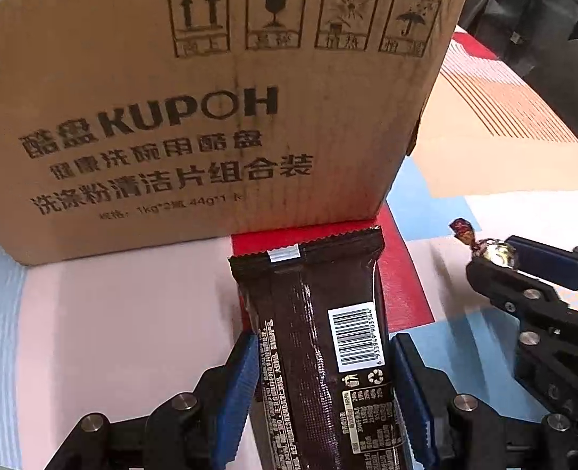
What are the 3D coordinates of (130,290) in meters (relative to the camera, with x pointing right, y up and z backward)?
(-0.085, -0.028, -0.157)

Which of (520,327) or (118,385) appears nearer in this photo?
(520,327)

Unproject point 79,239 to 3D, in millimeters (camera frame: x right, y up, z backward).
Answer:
(-113, -1, -149)

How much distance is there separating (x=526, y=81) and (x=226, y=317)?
0.590 meters

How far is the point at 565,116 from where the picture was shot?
1.151 feet

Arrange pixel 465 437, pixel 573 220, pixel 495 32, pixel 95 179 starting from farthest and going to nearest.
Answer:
pixel 495 32, pixel 573 220, pixel 95 179, pixel 465 437

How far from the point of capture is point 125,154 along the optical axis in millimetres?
111

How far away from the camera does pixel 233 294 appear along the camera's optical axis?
6.22 inches

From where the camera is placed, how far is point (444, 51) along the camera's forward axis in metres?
0.092

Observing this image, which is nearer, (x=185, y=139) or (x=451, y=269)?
(x=185, y=139)

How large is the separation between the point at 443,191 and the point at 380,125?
10.7 cm

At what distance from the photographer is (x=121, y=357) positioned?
0.450 ft

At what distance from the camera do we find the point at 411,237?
18.0 cm

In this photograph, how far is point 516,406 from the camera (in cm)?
12.2

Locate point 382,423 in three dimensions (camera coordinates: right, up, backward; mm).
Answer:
(30, -64, -94)

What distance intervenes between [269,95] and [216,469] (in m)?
0.109

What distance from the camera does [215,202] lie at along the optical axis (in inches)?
5.81

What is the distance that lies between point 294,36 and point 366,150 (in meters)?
0.062

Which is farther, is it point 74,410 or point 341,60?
point 74,410

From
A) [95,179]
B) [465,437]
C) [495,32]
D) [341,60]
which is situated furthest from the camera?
[495,32]

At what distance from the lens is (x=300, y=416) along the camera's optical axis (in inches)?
3.98

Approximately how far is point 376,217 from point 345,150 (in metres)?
0.067

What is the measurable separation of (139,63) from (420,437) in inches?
5.08
